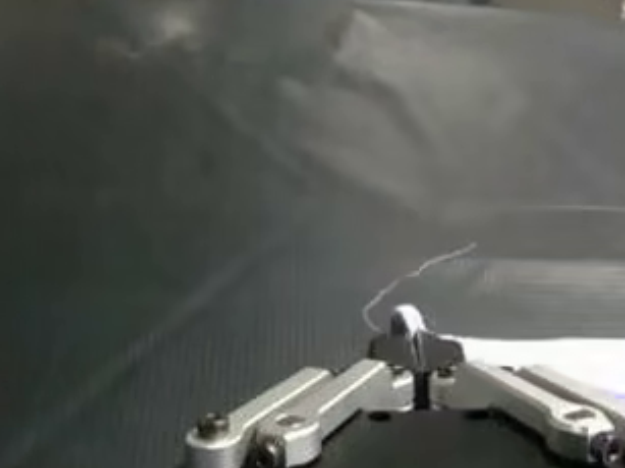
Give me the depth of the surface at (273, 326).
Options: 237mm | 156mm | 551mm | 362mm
237mm
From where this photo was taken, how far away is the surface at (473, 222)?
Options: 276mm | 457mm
276mm
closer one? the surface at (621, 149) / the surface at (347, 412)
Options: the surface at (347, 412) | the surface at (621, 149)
the surface at (347, 412)
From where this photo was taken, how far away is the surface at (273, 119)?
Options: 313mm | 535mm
313mm
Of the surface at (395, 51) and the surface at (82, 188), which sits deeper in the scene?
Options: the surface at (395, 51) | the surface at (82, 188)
the surface at (395, 51)
